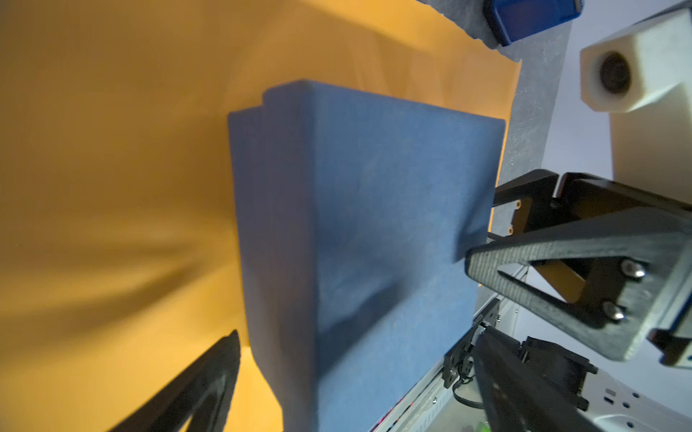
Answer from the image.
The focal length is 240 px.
### Pick the farther one: the spot at pixel (291, 14) or the spot at pixel (372, 355).
The spot at pixel (291, 14).

### Compared with the spot at pixel (198, 224), is the spot at pixel (355, 218) farther from the camera? True or false?
False.

### Relative to the camera, is the spot at pixel (448, 287) nearer than the spot at pixel (461, 17)? True or false?
True.

